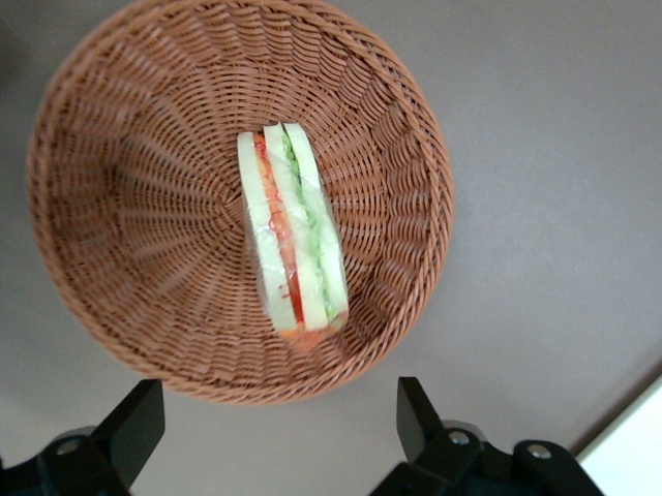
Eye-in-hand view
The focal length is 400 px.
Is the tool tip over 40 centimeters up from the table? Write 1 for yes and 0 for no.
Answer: 0
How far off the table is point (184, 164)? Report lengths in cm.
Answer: 1.9 centimeters
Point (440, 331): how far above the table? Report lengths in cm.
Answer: 0.0 centimeters
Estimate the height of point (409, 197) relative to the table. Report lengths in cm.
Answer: 3.9 centimeters
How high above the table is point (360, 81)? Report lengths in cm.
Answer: 4.3 centimeters
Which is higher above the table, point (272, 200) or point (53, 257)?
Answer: Point (272, 200)
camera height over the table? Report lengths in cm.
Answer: 33.5 centimeters
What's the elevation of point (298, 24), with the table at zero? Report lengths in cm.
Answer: 5.4 centimeters
